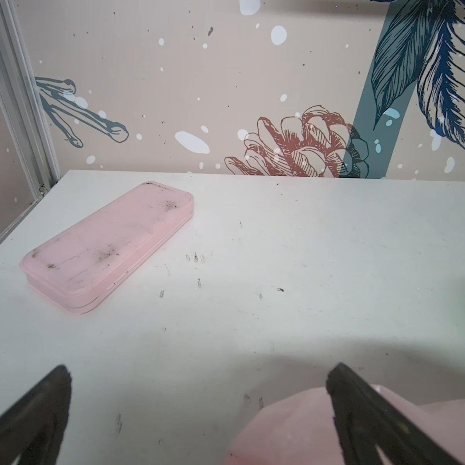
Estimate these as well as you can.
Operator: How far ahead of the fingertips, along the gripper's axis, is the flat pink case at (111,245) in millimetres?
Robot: Close to 174 mm.
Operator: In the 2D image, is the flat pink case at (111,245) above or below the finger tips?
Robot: The flat pink case at (111,245) appears above the finger tips in the 2D image.
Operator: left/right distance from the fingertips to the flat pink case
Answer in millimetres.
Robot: From here, 89 mm to the left.
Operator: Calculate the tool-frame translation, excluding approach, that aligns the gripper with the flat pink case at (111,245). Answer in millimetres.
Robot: It's 89 mm to the left and 50 mm down in the gripper's frame.
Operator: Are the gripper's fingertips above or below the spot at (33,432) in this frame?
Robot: The gripper's fingertips appear above the spot at (33,432) in the frame.
